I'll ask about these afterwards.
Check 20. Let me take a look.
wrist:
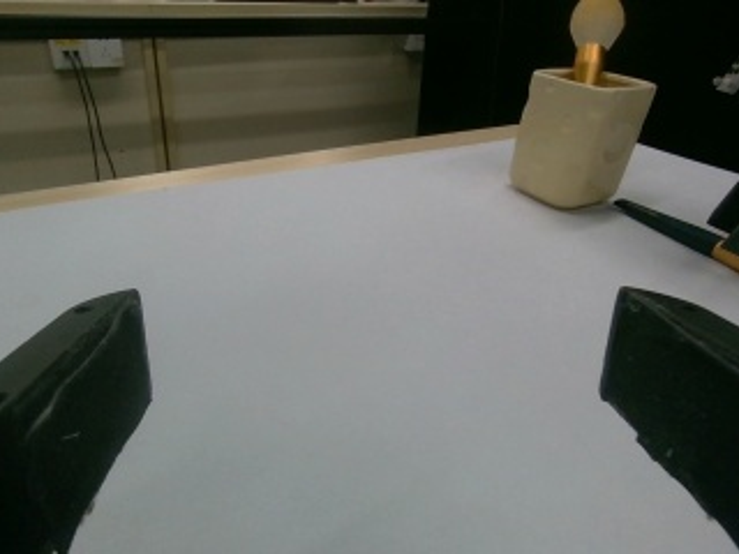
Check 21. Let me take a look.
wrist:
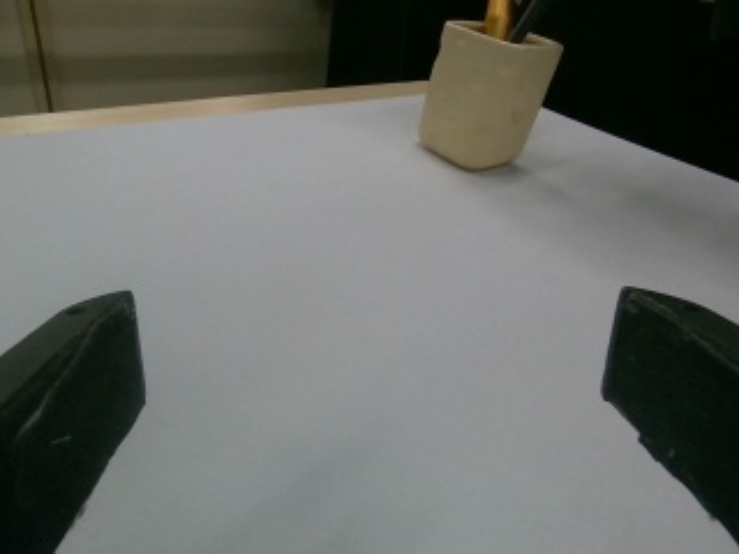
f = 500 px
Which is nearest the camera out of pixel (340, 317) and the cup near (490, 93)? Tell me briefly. The nearer one is pixel (340, 317).
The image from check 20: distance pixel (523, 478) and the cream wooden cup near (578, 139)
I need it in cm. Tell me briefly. Roughly 31.8 cm in a straight line.
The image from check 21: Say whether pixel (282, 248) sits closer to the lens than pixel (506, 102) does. Yes.
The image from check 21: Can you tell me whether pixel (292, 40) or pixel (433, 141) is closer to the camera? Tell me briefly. Pixel (433, 141) is in front.
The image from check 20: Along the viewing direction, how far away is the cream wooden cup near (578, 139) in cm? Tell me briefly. 44.0 cm, roughly.
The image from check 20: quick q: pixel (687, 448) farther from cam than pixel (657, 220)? No.
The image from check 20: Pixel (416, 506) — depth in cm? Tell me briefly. It's roughly 20.5 cm from the lens.
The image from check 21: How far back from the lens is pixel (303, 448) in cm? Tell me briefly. Close to 19.7 cm.
